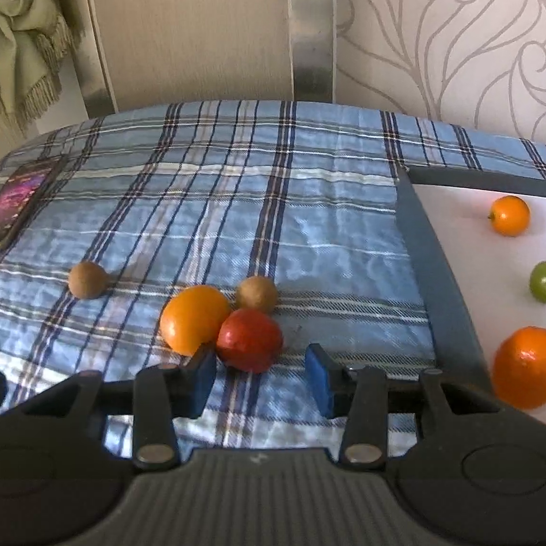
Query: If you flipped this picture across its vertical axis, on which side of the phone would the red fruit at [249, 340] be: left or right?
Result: Left
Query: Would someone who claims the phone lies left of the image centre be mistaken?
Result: No
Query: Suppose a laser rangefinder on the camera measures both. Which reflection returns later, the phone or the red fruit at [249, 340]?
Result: The phone
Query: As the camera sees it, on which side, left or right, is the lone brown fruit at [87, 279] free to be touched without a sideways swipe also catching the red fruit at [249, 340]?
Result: Left
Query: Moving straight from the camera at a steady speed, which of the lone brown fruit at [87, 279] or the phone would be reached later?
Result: The phone
